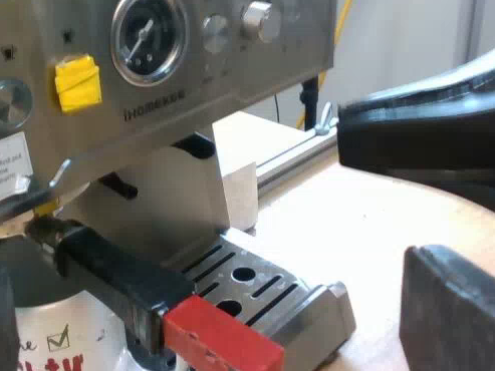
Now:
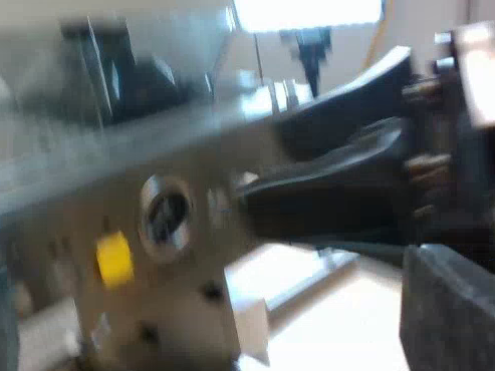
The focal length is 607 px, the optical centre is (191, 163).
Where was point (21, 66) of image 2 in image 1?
out of view
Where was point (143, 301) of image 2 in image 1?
[116, 146]
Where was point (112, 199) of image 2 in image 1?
[76, 4]
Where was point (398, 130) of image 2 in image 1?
out of view
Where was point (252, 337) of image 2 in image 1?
[240, 207]
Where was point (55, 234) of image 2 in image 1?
out of view
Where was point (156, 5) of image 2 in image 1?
out of view
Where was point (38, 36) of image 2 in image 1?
out of view
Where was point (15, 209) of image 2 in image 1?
out of view
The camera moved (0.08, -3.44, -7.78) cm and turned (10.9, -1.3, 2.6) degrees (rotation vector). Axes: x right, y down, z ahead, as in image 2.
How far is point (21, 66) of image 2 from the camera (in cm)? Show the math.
Match in image 1: out of view, so can't triangulate
Depth ≈ 45.3 cm
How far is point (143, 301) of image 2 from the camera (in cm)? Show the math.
Match in image 1: (116, 146)
Lens distortion: small
Without the rotation = (116, 146) rotated by (-10.9, 1.3, -2.6) degrees = (131, 265)
Parallax in y = 265 − 301 = -36 px
Pixels from centre = 265 − 163 = 102 px
Depth = (focal length × move down − pixels from centre × move ahead) / parallax = (607 × (-3.44) − 102 × (-7.78)) / (-36) = (-2088.08 − (-793.56)) / (-36) = -1294.52 / (-36) = 36.0 cm
